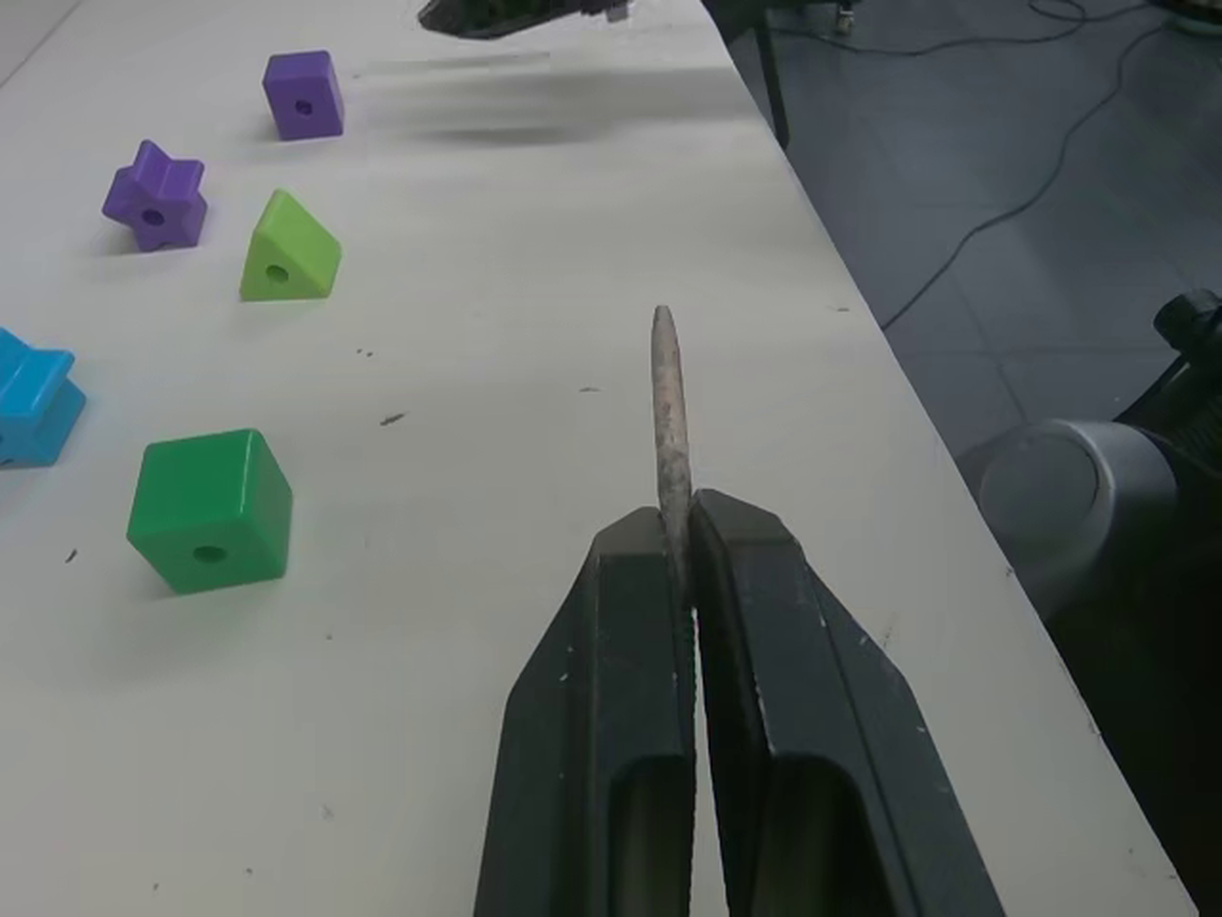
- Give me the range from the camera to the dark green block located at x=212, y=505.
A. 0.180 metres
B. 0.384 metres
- A.
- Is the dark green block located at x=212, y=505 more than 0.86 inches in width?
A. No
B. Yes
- B.
